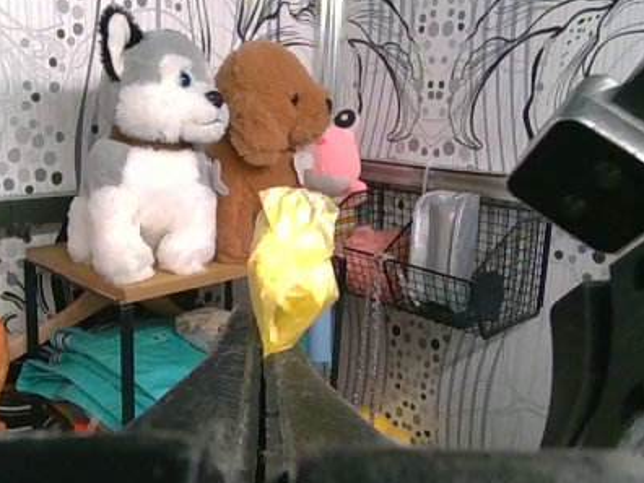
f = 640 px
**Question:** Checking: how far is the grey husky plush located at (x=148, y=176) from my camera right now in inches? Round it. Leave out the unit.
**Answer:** 22

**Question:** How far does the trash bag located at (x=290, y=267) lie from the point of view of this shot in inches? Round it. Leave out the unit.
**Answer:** 5

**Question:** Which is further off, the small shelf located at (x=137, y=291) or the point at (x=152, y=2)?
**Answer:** point at (x=152, y=2)

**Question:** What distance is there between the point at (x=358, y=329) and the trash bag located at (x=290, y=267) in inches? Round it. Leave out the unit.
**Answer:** 33

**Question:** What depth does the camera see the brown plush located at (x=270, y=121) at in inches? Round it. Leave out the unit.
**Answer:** 24

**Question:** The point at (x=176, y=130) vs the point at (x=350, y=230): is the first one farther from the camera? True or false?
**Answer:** false

